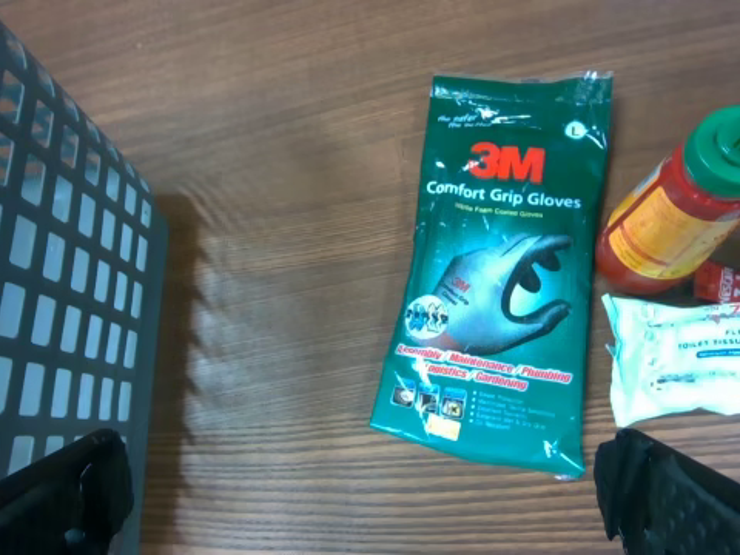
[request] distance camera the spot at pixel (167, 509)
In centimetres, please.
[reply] about 36.5 cm
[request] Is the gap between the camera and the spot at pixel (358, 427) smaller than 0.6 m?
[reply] yep
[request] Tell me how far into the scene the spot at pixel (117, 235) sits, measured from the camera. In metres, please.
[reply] about 0.345 m
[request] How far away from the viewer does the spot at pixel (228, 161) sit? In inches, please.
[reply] about 17.7 in
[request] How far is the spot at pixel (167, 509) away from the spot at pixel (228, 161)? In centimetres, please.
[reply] about 28.9 cm
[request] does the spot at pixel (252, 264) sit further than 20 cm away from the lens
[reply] yep
